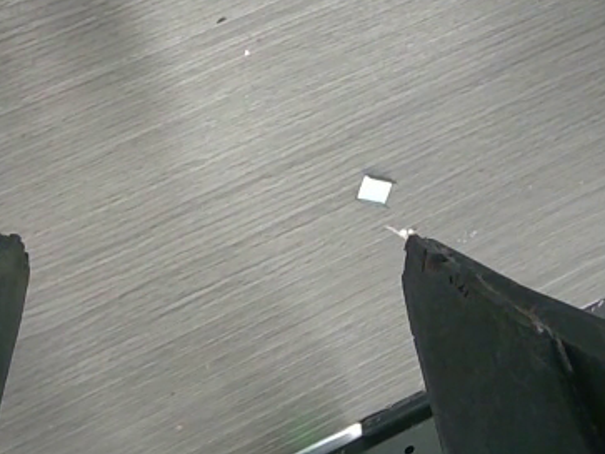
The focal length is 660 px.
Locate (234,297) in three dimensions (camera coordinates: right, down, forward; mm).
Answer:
(-33, 33, 312)

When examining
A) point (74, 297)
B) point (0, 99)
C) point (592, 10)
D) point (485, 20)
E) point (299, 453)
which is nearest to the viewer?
point (0, 99)

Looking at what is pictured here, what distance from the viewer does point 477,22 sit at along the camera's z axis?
30.1 centimetres

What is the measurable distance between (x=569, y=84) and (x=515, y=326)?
271 mm

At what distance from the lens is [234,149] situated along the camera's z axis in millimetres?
281

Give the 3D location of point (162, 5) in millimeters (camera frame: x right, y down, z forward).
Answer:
(-55, -86, 245)

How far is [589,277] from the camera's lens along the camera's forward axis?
1.302 ft

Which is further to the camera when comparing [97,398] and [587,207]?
[587,207]

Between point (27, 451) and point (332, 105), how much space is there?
0.214m

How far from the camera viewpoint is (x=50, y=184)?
25.7cm

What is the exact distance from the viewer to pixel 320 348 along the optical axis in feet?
1.129

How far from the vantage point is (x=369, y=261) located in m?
0.333

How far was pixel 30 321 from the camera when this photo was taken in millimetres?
278

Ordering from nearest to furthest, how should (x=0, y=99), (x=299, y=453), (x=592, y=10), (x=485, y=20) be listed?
1. (x=0, y=99)
2. (x=485, y=20)
3. (x=592, y=10)
4. (x=299, y=453)

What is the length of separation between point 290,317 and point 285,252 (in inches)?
1.43

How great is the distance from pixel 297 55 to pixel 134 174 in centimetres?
8.5

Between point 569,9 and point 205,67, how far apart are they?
0.586 feet

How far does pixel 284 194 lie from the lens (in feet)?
0.984

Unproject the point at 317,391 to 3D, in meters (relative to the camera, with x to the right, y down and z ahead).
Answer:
(0.007, 0.085, 0.356)

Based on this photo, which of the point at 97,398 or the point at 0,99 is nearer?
the point at 0,99

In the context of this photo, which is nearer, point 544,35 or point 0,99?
point 0,99

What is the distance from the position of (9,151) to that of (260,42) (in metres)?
0.111

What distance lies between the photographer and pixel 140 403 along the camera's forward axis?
1.040 feet
